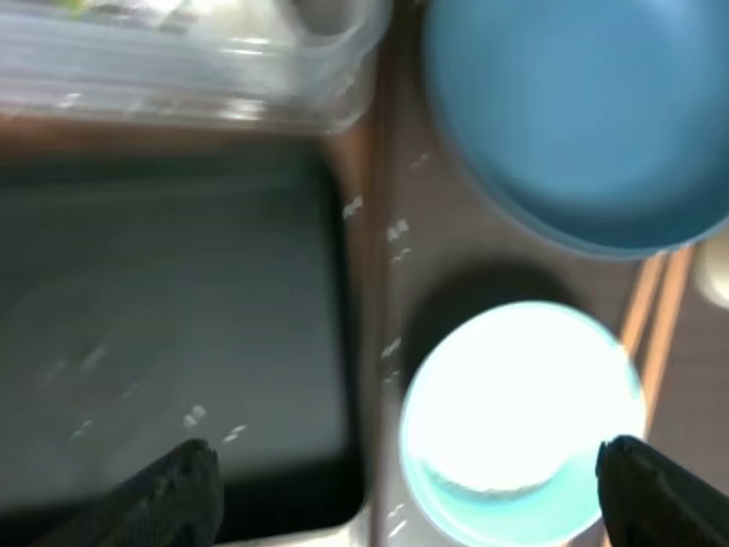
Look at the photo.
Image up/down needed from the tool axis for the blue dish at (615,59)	up
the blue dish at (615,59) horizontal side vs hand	right
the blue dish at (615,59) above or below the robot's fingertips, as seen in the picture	above
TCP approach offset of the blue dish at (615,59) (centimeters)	28.5
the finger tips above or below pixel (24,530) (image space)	above
